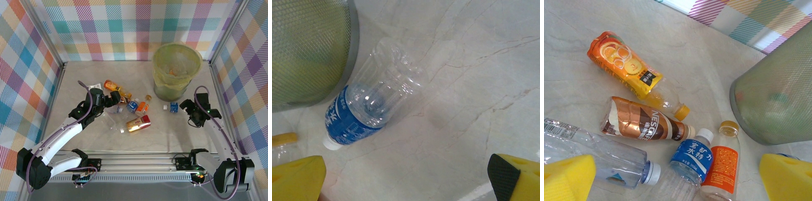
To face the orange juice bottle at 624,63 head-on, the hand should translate 8.6 cm left and 1.0 cm up.
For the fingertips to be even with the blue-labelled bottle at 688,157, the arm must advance 12.3 cm.
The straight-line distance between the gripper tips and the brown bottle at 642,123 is 15.9 cm.
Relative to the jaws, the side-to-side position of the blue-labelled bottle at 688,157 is 2.0 cm right.
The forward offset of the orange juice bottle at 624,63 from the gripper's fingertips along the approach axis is 20.5 cm.
